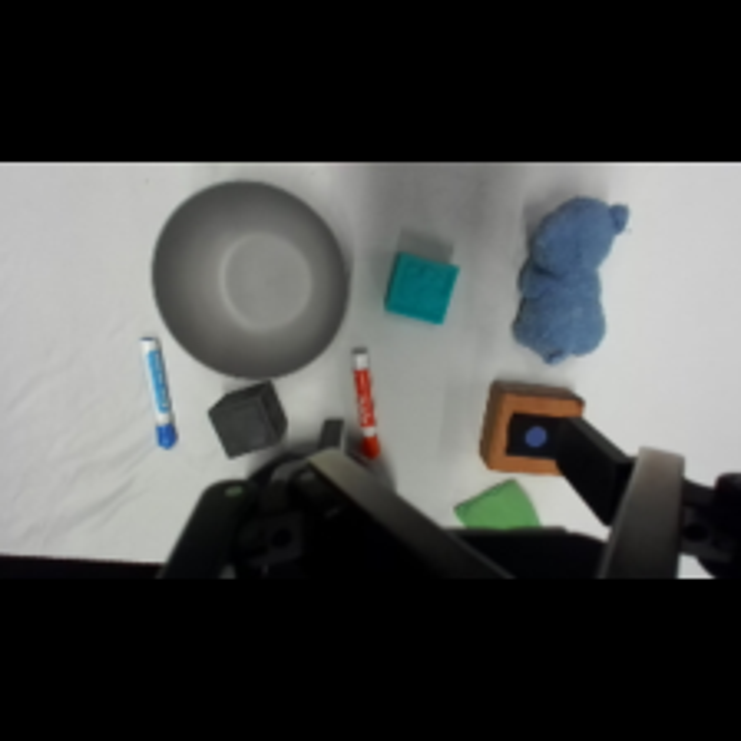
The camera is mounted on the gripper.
> After img = np.flipud(img), which side of the dark grey cube seen at 246,418 is the light blue plush toy on, left or right?
(1) left
(2) right
2
> Would the light blue plush toy survive a crop that discards the right half of the image?
(1) no
(2) yes
1
> Counting pixel rows from the top of the image, which of the light blue plush toy or the dark grey cube seen at 246,418 has the lower row index?
(1) the light blue plush toy
(2) the dark grey cube
1
> To carry the dark grey cube seen at 246,418 over to the blue cube seen at 425,286, should the arm head toward the right side of the frame?
(1) yes
(2) no
1
